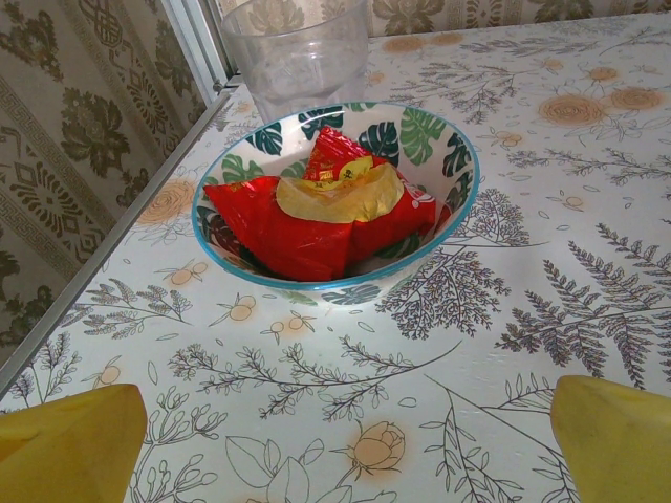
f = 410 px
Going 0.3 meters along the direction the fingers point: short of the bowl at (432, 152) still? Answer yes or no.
no
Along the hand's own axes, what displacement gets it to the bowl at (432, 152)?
It's 4 centimeters to the right, 3 centimeters up and 12 centimeters forward in the gripper's frame.
